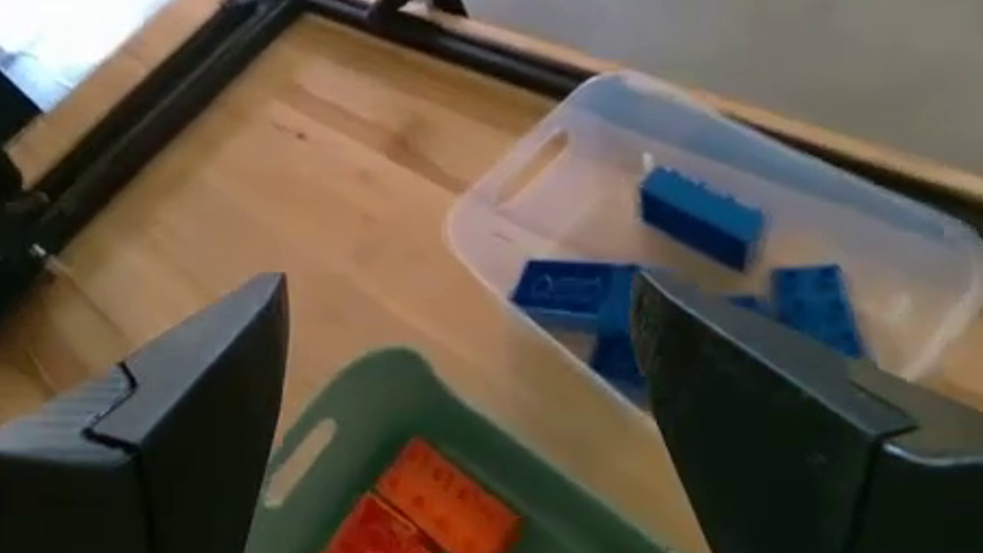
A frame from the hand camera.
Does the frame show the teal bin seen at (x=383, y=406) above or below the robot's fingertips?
below
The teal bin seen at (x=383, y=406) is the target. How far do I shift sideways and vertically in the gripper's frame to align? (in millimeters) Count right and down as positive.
-19, 169
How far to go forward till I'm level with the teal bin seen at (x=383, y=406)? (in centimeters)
18.8
